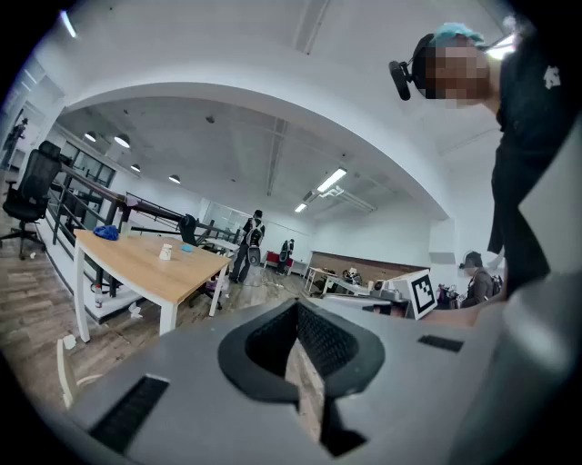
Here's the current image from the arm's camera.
Q1. Which is at less depth: point (285, 152) or point (412, 175)?
A1. Point (412, 175).

Q2. how far away is point (331, 166) from the camera in this shot
I need it in meters.
A2. 3.26 m.

Q3. Between point (287, 237) and point (192, 179), what's the distance? I need it in meters.
A3. 5.16 m.

Q4. What is the direct line distance between point (343, 259) and point (331, 166)? I need it in meters.
A4. 2.84 m.

Q5. What's the spatial distance between point (409, 178) and point (285, 152)? I need it in meters.
A5. 2.94 m.

